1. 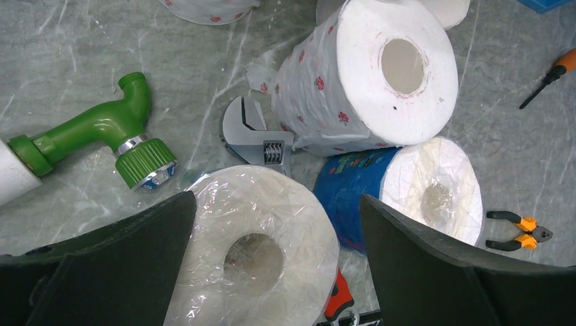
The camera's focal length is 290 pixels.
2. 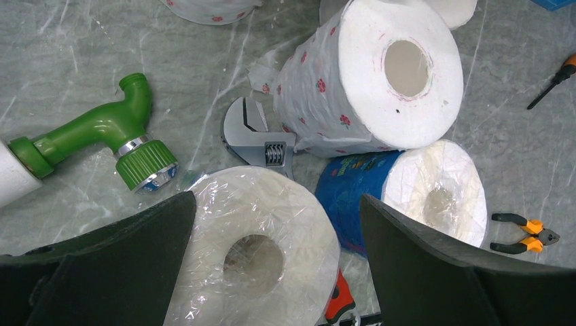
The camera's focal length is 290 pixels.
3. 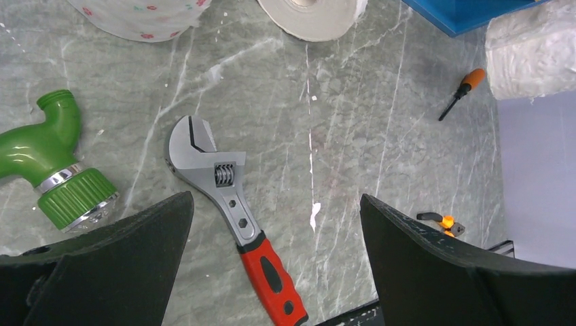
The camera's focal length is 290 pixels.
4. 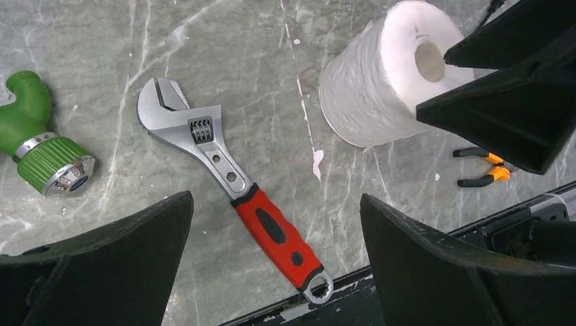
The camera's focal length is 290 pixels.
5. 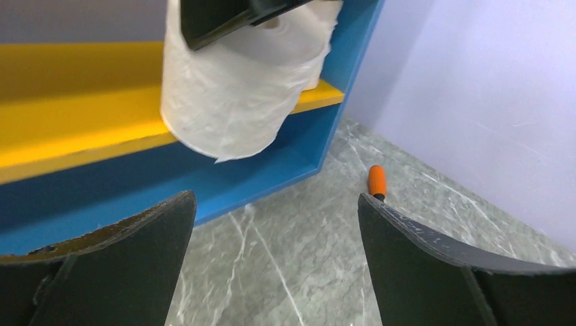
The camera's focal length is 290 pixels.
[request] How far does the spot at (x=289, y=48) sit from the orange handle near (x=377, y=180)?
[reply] 12.6 inches
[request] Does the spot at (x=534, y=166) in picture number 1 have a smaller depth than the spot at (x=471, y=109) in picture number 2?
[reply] no
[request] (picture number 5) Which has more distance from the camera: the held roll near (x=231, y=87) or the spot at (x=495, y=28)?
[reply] the spot at (x=495, y=28)
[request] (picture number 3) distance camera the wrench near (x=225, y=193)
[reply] 10.1 inches
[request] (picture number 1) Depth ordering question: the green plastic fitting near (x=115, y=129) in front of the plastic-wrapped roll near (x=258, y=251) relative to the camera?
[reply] no
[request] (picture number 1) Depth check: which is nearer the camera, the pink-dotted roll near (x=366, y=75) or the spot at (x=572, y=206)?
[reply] the pink-dotted roll near (x=366, y=75)
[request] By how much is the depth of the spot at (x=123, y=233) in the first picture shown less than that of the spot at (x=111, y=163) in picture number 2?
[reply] 5.5 inches
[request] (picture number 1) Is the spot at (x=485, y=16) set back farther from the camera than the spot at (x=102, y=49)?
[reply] yes
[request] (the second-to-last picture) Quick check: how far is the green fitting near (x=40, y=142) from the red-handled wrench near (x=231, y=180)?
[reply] 5.4 inches
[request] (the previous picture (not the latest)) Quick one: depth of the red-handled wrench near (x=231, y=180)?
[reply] 10.4 inches
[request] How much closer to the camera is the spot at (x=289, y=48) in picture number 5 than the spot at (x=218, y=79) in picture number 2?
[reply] 2.5 inches
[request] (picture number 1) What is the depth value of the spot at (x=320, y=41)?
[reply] 7.9 inches
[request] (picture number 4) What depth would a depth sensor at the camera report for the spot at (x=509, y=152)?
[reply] 6.8 inches
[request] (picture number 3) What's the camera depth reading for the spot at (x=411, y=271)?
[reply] 3.5 inches
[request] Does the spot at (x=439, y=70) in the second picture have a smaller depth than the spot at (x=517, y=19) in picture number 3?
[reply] yes
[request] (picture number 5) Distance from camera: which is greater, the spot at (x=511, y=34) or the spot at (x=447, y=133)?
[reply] the spot at (x=447, y=133)
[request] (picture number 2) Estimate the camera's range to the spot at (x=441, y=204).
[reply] 8.7 inches
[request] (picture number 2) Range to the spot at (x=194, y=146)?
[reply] 9.9 inches
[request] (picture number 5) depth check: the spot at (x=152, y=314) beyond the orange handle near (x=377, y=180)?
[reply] no
